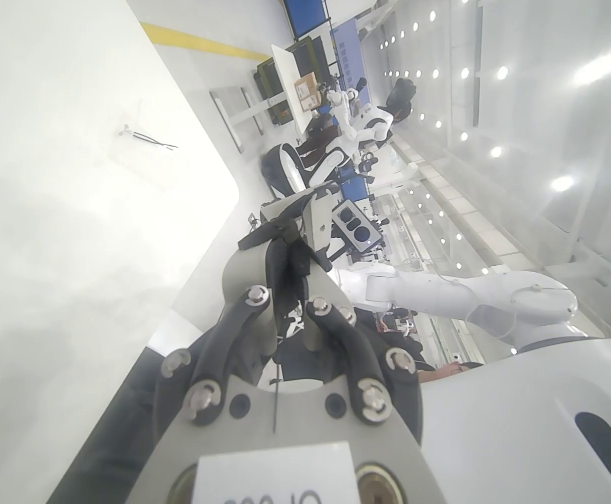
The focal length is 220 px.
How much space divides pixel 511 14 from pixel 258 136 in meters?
4.641

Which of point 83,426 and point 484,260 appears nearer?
point 83,426

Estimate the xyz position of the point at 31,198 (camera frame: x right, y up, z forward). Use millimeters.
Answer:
(-280, 55, 211)

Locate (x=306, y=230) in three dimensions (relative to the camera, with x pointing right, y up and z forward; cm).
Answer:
(0.0, 1.6, 16.2)

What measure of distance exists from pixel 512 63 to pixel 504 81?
25.2 centimetres

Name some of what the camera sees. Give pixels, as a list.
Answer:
- zip tie (275, 404)

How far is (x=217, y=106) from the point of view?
178.6cm

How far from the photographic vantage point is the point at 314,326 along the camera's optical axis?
91 millimetres

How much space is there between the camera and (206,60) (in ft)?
5.853

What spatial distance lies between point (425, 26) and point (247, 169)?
235.45 inches

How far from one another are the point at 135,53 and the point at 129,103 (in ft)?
0.373

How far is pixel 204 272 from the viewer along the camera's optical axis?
1300mm

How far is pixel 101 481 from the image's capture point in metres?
0.245

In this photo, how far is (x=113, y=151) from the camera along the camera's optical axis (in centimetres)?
29.8

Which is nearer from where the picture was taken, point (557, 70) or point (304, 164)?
point (304, 164)

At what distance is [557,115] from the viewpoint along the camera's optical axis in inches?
136.88

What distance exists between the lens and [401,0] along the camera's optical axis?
16.954 ft

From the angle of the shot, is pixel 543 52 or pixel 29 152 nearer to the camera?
pixel 29 152
